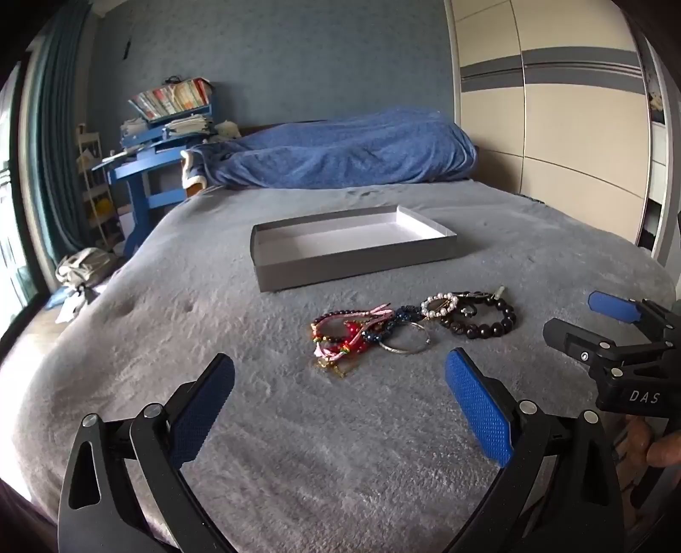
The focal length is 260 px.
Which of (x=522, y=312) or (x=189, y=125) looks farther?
(x=189, y=125)

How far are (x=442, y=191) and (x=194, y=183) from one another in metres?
1.003

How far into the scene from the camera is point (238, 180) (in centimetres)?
100.9

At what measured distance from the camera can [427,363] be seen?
0.651 ft

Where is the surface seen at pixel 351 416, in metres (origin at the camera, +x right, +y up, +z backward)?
(0.007, -0.091, -0.159)

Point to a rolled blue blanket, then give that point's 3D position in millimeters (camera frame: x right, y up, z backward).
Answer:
(340,153), at (-1, 561, -1059)

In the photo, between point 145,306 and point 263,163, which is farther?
point 263,163

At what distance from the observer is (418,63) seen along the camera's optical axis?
1.499 metres

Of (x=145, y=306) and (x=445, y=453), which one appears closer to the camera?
(x=445, y=453)

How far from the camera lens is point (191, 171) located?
925mm

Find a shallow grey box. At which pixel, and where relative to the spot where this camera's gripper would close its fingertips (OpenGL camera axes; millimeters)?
(357, 262), offset (21, 58, -194)

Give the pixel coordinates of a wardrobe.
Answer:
(553, 106)

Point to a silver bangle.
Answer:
[404,337]

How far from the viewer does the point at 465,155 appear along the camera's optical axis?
1.017 meters

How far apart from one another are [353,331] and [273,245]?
0.888 ft

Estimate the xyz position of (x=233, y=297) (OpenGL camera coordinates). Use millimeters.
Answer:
(-133, -20, -305)

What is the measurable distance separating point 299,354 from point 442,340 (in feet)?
0.423

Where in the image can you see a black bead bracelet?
[489, 323]

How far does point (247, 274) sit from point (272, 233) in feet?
0.423

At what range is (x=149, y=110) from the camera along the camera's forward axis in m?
1.123

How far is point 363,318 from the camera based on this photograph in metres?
0.259

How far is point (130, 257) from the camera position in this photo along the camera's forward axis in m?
1.421
